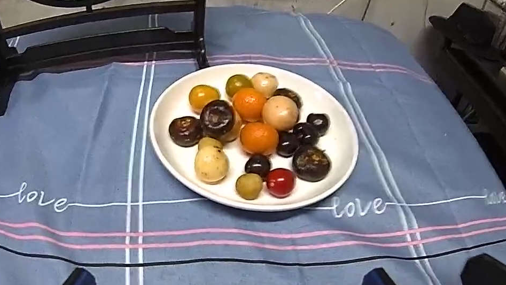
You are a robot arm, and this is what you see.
1. In the wrist camera image, does the pale yellow fruit at (x=212, y=164) need to be moved right or left to be at the white round plate at (x=335, y=179)?
right
2. Is the pale yellow fruit at (x=212, y=164) narrow enough to fit between fingers that open to 0.08 meters?
yes
3. right or left: where does the blue striped cloth at (x=41, y=158) have to go to get to the pale yellow fruit at (x=212, y=164)?
right
4. Which horizontal direction does the blue striped cloth at (x=41, y=158) take toward the red cherry tomato at (x=280, y=182) in this image, right or left?
right
5. in the frame, does the small green fruit at (x=248, y=186) sit left or right of the blue striped cloth at (x=41, y=158)?
right
